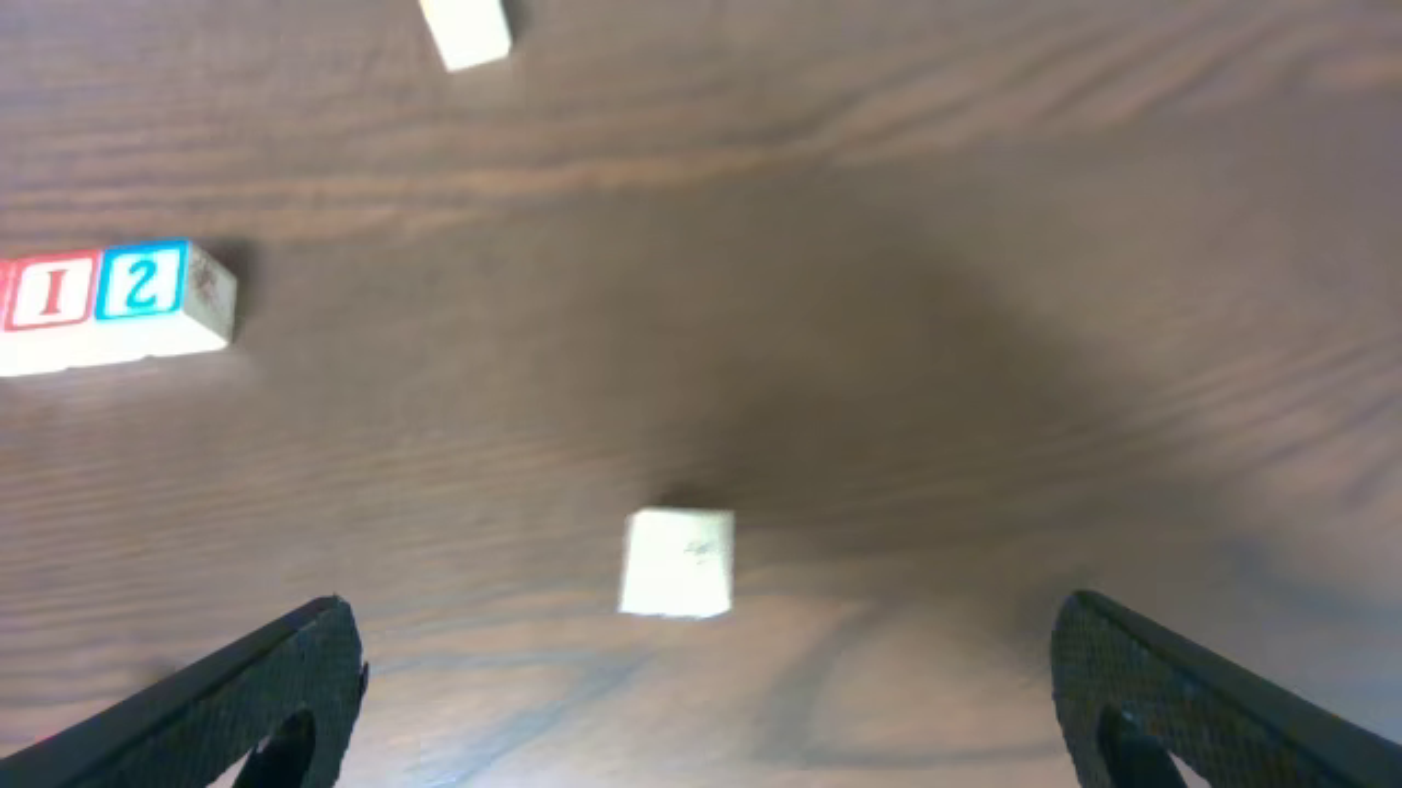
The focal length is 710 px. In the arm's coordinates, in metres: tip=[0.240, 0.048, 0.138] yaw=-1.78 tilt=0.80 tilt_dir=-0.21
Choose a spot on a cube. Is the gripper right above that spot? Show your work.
Cube: pixel (119, 305)
Spot straight below the gripper: (697, 660)
Gap right in the image ≈ -0.201 m
Gap up in the image ≈ 0.114 m
Image right, in the arm's axes = (cos(yaw), sin(yaw)) = (cos(-1.78), sin(-1.78)) = (-0.208, -0.978)
Image up, in the arm's axes = (-sin(yaw), cos(yaw)) = (0.978, -0.208)
Move = gap right × image right + gap up × image up = -0.201 × (-0.208, -0.978) + 0.114 × (0.978, -0.208) = (0.153, 0.173) m
New position = tip + move = (0.240, 0.048) + (0.153, 0.173) = (0.393, 0.221) m
Distance to move = √(0.153² + 0.173²) = 0.231 m
Lined up (within 0.02 m)? 0.231 ≥ 0.02, so no
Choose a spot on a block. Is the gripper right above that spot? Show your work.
Block: pixel (680, 548)
Spot straight below the gripper: (697, 660)
Gap right in the image ≈ -0.005 m
Gap up in the image ≈ 0.033 m
Image right, in the arm's axes = (cos(yaw), sin(yaw)) = (cos(-1.78), sin(-1.78)) = (-0.208, -0.978)
Image up, in the arm's axes = (-sin(yaw), cos(yaw)) = (0.978, -0.208)
Move = gap right × image right + gap up × image up = -0.005 × (-0.208, -0.978) + 0.033 × (0.978, -0.208) = (0.033, -0.002) m
New position = tip + move = (0.240, 0.048) + (0.033, -0.002) = (0.273, 0.046) m
Distance to move = √(0.033² + (-0.002)²) = 0.033 m
Lined up (within 0.02 m)? 0.033 ≥ 0.02, so no
